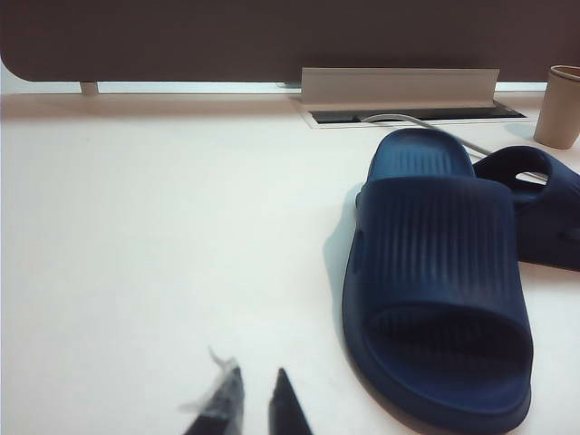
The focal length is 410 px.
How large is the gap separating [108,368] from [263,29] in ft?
1.73

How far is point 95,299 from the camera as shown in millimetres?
285

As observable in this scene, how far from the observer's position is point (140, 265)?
1.039 feet

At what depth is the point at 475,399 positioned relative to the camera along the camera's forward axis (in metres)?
0.22

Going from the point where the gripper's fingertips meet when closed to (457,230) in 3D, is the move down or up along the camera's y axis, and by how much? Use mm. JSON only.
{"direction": "up", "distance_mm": 30}

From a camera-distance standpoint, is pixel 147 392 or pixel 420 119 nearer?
pixel 147 392

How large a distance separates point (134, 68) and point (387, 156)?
0.42m

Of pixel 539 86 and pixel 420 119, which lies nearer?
pixel 420 119

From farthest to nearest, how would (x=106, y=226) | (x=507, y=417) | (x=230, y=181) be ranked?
1. (x=230, y=181)
2. (x=106, y=226)
3. (x=507, y=417)

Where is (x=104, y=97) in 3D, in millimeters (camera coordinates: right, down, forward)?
(-284, -178, 609)

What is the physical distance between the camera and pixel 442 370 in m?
0.24

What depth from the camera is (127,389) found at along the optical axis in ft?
0.76

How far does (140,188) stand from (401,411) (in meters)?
0.31

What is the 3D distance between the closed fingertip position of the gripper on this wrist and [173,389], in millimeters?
164

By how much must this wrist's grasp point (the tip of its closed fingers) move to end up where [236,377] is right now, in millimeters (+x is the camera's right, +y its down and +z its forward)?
(-27, 56, 149)

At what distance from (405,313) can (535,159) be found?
217 mm

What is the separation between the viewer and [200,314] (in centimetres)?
28.2

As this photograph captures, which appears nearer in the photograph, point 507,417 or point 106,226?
point 507,417

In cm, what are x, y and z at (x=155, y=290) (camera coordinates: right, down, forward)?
(-10.2, 5.2, 29.7)

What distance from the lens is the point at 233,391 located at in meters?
0.09

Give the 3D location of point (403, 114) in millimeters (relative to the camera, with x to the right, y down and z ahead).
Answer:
(170, -167, 662)

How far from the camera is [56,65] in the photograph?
57.5 cm

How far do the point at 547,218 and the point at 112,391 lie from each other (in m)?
0.34

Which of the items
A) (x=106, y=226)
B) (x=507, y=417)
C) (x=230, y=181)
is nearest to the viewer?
(x=507, y=417)

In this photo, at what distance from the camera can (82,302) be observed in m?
0.28

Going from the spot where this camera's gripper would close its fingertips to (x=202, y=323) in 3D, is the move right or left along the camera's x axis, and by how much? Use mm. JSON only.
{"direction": "left", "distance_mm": 54}

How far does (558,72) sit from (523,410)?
1.645 ft
